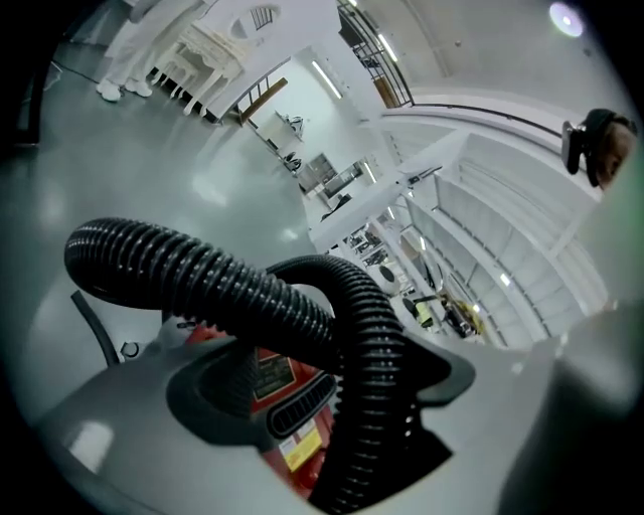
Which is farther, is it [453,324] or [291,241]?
[291,241]

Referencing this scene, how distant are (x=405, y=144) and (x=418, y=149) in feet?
1.680

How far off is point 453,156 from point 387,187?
1.005 m

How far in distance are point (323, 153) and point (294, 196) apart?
2925 millimetres

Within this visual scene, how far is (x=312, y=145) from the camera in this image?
13.033 ft

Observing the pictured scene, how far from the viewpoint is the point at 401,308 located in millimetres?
976

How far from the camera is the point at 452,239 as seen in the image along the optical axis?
99.5cm

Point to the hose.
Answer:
[362, 333]

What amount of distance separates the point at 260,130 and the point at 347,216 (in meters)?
3.830

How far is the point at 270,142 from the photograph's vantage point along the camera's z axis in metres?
3.510

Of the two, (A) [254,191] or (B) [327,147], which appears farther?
(B) [327,147]

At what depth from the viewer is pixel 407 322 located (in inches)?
35.88

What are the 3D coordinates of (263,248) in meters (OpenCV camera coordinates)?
(-0.429, -0.060, 0.992)

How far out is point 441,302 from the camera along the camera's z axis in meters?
0.817

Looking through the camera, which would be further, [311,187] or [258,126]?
[311,187]

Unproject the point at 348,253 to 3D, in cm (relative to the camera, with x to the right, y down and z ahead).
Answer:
(23.4, -3.9, 155.4)

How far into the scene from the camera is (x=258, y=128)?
10.303ft

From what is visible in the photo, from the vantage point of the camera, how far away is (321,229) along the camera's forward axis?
174.2 cm
